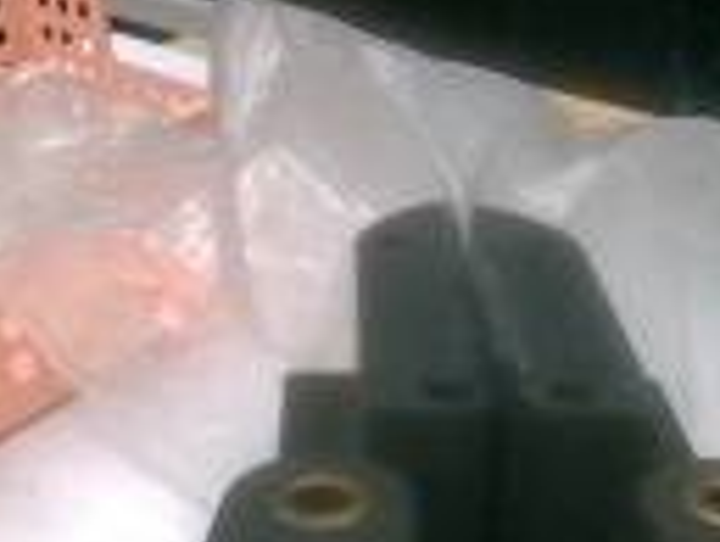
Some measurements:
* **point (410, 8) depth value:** 155.9 cm
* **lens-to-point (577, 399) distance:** 8.1 cm
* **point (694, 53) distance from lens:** 185.0 cm
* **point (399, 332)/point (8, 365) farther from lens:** Point (8, 365)
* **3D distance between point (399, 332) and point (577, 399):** 1.6 cm
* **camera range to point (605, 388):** 8.2 cm
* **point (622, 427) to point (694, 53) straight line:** 187.1 cm
